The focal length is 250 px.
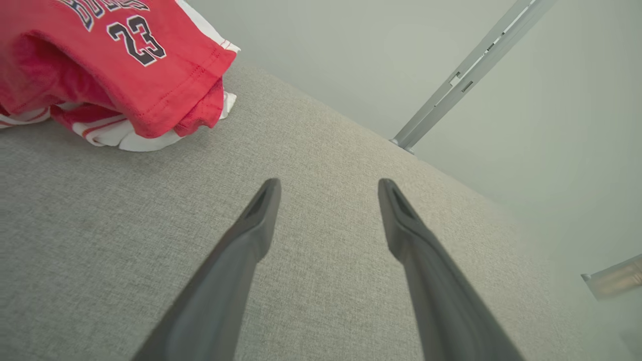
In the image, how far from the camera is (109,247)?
147mm

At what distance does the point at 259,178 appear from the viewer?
0.23 meters

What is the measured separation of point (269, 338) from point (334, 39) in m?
0.66

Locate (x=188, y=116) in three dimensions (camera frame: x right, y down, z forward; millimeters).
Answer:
(-99, -42, 183)

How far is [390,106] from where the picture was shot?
733 millimetres

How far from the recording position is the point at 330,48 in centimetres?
64.7

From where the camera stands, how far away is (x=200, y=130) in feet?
0.78

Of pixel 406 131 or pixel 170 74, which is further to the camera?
pixel 406 131

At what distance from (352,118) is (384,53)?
0.673 feet

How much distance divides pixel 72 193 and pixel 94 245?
1.60 inches

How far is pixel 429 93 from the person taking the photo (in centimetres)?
69.9

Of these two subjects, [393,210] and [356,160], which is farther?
[356,160]

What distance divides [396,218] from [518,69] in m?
0.80

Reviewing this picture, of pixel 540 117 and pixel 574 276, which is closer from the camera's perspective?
pixel 574 276

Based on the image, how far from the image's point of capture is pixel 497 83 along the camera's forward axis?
0.66 m

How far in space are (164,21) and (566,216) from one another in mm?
1317

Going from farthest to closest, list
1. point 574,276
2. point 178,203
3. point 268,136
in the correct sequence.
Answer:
1. point 574,276
2. point 268,136
3. point 178,203

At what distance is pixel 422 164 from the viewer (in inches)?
18.30

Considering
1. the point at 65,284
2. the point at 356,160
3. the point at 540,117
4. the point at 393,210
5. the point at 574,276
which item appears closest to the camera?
the point at 393,210

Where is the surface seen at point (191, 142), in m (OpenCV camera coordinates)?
(-0.119, -0.028, 0.224)

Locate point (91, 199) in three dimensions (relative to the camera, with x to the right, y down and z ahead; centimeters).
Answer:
(-15.3, 1.8, 15.7)

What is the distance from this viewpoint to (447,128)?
76.7 cm

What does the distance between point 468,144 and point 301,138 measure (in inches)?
27.42
